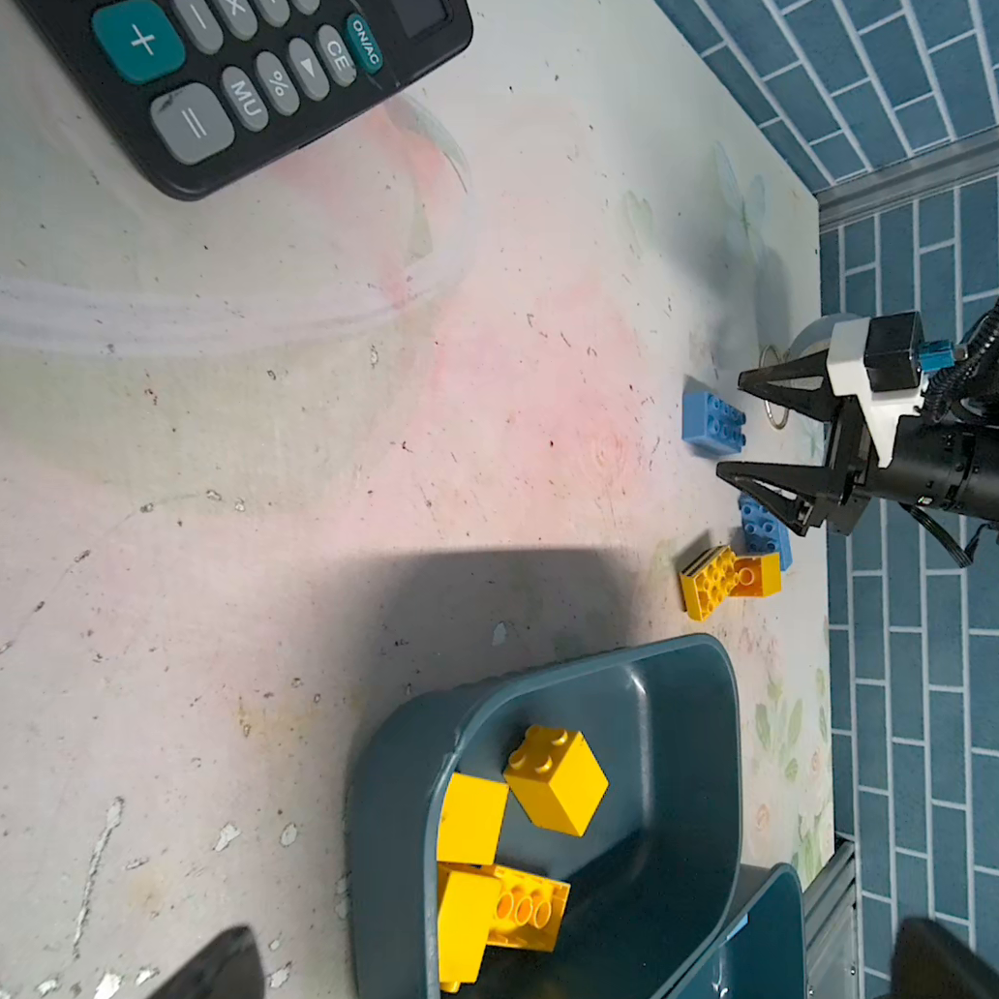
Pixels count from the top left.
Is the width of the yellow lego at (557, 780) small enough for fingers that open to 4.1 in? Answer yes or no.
Yes
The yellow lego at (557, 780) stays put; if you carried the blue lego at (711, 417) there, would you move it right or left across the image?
left
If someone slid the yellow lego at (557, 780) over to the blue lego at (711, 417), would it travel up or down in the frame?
up
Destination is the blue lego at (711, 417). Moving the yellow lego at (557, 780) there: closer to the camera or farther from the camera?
farther
